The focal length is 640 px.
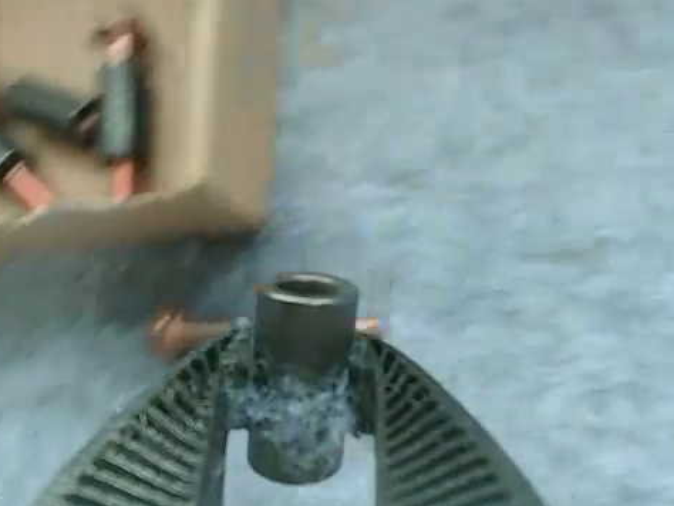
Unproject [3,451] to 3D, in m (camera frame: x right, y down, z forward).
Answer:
(-0.116, 0.069, 0.227)

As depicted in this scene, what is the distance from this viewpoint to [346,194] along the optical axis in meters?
0.207

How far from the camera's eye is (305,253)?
0.681ft

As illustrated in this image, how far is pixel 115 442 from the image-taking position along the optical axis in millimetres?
92

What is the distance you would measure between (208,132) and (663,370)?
5.37 inches

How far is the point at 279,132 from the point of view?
21.8 centimetres

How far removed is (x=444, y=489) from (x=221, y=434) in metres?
0.035

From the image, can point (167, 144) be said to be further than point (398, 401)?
Yes

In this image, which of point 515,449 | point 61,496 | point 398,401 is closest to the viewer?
point 61,496

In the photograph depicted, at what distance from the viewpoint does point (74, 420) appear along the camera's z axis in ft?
0.725

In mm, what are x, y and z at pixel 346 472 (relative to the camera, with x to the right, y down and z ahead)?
(3, 65, 192)

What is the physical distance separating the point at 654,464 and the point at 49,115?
218 millimetres

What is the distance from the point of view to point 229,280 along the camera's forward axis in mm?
214

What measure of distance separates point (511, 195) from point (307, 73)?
0.267ft

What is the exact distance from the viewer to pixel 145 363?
217 mm

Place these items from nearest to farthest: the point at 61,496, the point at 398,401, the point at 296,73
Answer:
the point at 61,496
the point at 398,401
the point at 296,73

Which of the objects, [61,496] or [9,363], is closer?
[61,496]

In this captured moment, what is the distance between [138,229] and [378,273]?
0.255 ft

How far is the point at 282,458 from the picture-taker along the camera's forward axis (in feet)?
0.356

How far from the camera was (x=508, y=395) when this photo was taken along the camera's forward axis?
7.19 inches

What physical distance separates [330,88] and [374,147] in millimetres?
27

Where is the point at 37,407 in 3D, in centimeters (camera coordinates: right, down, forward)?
(-10.4, 5.3, 22.6)
